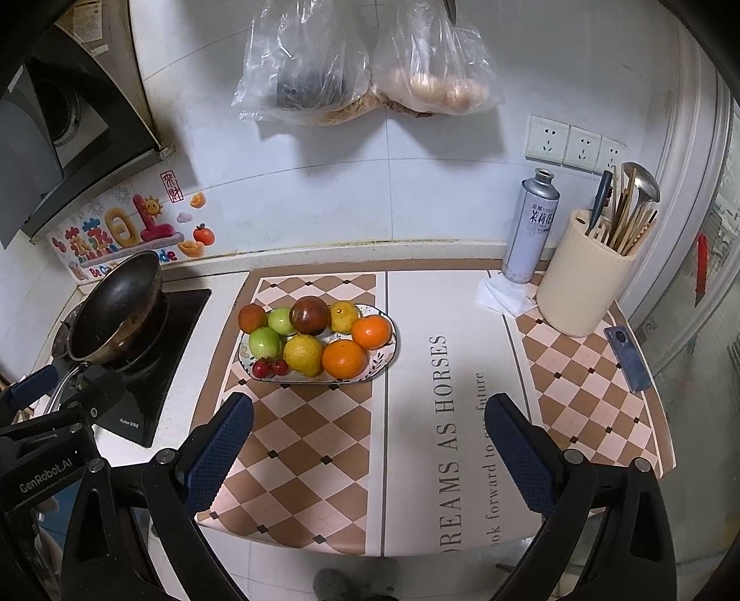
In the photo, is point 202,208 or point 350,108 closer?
point 350,108

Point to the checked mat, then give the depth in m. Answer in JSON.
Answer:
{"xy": [314, 443], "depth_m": 0.383}

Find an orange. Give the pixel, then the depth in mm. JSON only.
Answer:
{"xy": [344, 358], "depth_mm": 411}

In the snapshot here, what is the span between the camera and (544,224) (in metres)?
0.437

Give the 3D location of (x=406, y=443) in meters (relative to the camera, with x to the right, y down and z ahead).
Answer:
(0.054, 0.183, 0.373)

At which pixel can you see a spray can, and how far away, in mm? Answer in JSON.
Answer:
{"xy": [529, 226], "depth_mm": 454}

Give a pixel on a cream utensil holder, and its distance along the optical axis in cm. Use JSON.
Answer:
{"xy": [581, 286], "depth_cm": 38.1}

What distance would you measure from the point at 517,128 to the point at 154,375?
855 millimetres

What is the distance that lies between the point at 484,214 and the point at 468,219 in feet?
0.121

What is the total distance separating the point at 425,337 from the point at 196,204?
56.2 cm

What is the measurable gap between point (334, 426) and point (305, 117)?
47.4 cm

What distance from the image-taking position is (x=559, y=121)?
1.138ft

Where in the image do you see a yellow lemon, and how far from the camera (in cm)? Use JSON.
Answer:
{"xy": [303, 354], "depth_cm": 41.5}

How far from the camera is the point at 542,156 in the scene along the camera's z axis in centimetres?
41.0

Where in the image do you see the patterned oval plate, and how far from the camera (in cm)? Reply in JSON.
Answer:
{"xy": [386, 356], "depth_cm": 45.0}

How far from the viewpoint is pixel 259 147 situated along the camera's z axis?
435 millimetres

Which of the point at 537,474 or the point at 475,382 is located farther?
the point at 475,382

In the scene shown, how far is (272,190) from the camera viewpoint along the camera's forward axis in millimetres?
510

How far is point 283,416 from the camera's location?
1.356ft

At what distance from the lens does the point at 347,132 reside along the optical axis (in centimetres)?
42.0

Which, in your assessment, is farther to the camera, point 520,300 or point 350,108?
point 520,300

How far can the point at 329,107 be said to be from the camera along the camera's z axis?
32.0 centimetres

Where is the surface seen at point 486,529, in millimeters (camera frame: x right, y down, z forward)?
(157, 285, 274)
